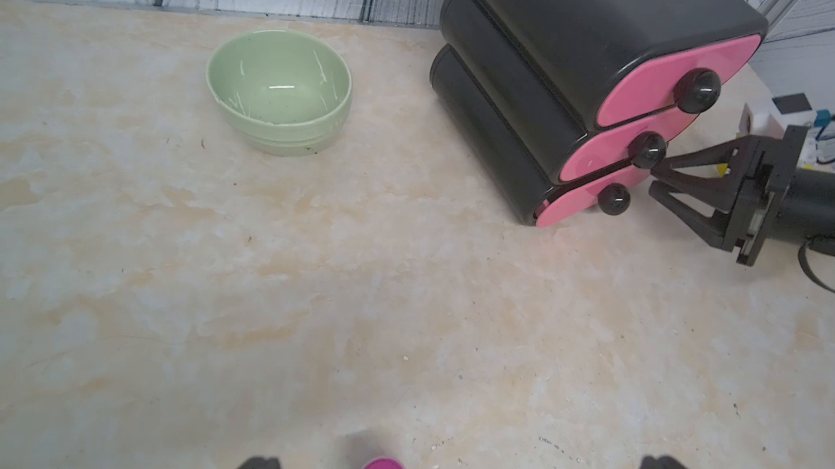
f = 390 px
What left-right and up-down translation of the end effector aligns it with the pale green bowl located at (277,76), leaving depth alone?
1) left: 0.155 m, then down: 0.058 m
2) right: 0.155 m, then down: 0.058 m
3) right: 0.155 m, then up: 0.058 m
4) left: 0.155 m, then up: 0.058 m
4) left: 0.155 m, then up: 0.058 m
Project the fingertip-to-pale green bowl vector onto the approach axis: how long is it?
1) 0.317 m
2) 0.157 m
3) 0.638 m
1) 0.317 m
